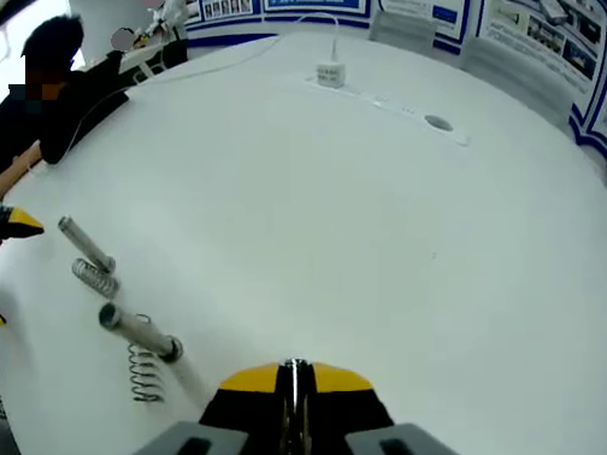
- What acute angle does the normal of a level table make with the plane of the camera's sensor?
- Approx. 51 deg.
